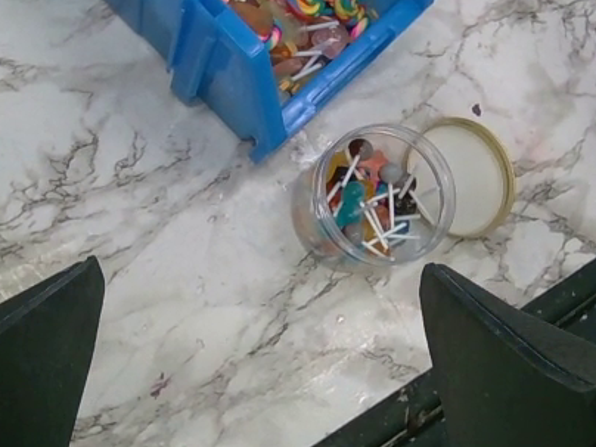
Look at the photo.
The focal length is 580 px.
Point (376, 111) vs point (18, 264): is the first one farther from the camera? yes
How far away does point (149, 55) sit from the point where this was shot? 358 mm
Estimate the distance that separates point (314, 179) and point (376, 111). 101 mm
